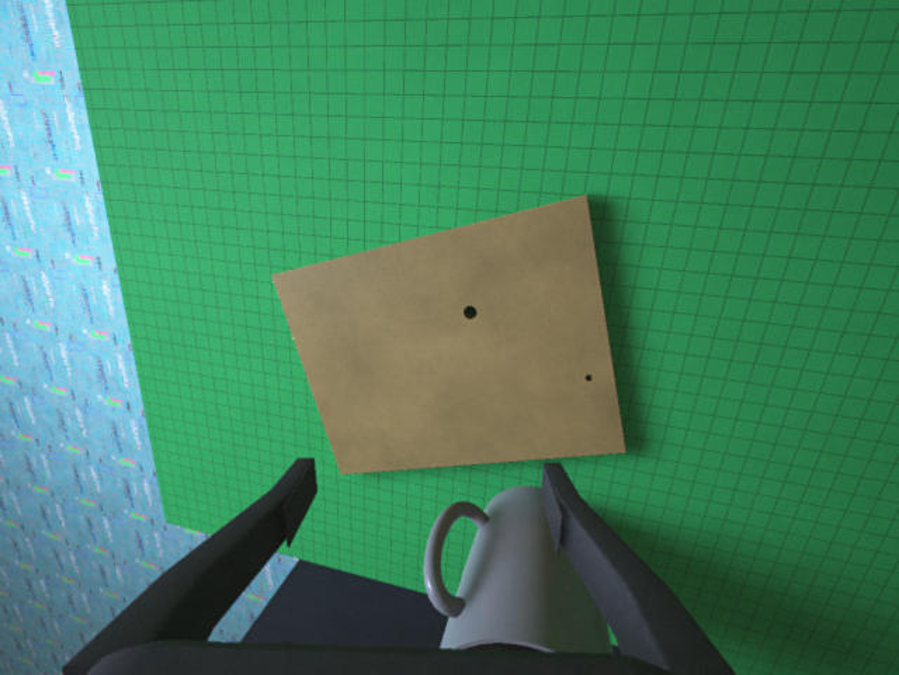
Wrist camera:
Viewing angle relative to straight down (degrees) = 22
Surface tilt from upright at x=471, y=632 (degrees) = 2
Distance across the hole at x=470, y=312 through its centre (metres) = 0.009
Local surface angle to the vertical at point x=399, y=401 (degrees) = 90
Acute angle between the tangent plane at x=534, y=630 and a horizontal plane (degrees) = 89
